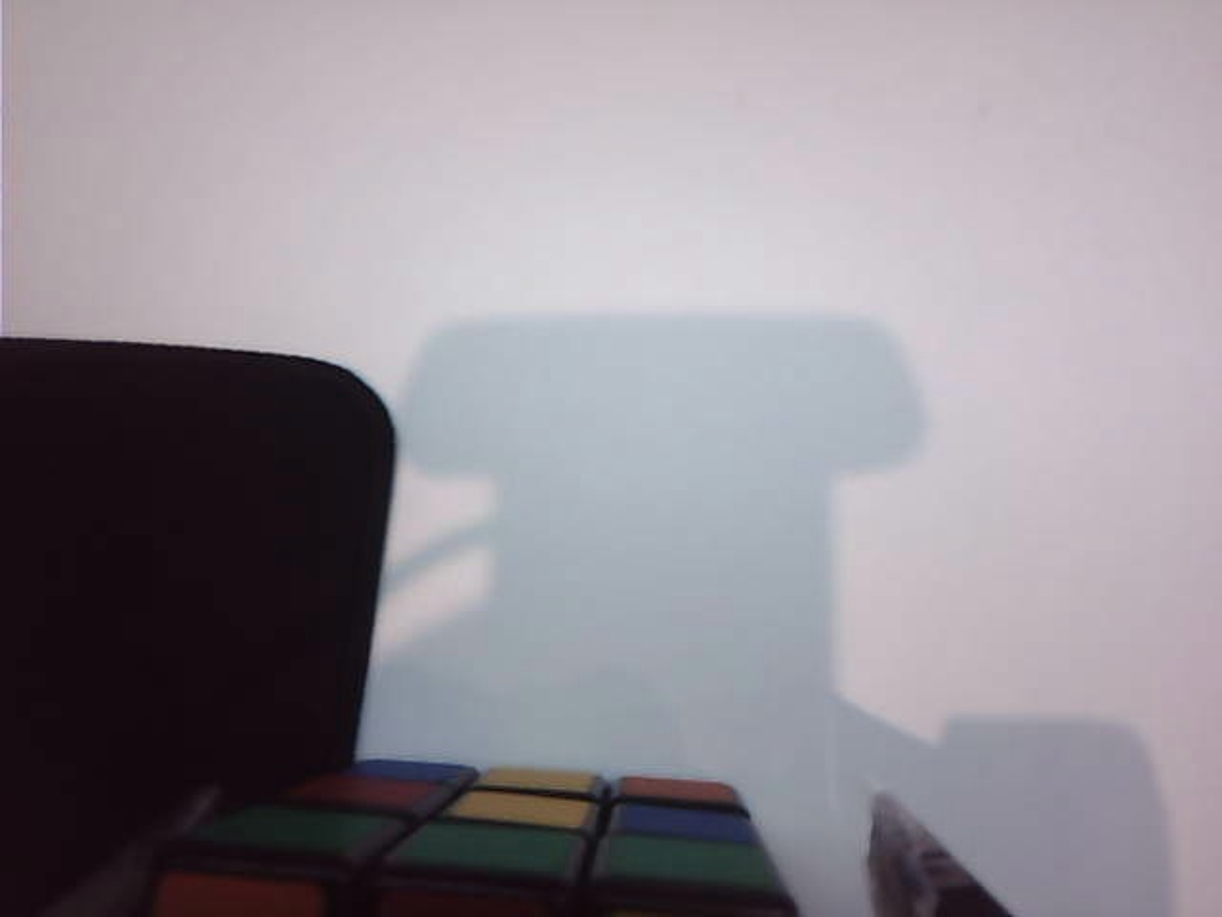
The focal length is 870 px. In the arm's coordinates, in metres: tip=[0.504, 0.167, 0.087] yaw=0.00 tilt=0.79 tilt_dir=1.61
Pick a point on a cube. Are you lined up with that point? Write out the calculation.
Cube: pixel (480, 841)
Where the gripper would land if it went straight down: (540, 793)
Gap right in the image ~ -0.005 m
Gap up in the image ~ -0.004 m
Image right, in the arm's axes = (cos(yaw), sin(yaw)) = (cos(0.00), sin(0.00)) = (1.000, 0.000)
Image up, in the arm's axes = (-sin(yaw), cos(yaw)) = (0.000, 1.000)
Move = gap right * image right + gap up * image up = -0.005 * (1.000, 0.000) + (-0.004) * (0.000, 1.000) = (-0.005, -0.004) m
Goal = tip + move = (0.504, 0.167) + (-0.005, -0.004) = (0.499, 0.163) m
Length of the move = sqrt((-0.005)**2 + (-0.004)**2) = 0.006 m
Lined up (within 0.02 m)? 0.006 < 0.02, so yes
